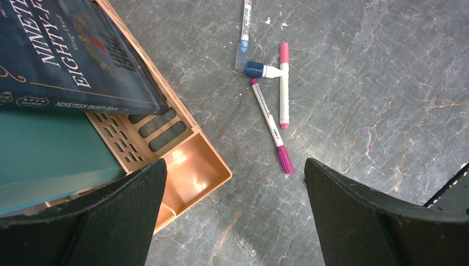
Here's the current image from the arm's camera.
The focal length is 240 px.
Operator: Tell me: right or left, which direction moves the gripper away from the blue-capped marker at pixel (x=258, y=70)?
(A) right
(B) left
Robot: B
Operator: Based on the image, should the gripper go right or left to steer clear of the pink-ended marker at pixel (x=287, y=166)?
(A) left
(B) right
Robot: A
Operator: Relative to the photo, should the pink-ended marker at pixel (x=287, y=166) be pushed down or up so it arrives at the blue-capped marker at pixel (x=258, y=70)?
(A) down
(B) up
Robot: B
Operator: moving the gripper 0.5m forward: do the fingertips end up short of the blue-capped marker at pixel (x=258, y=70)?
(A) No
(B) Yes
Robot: A
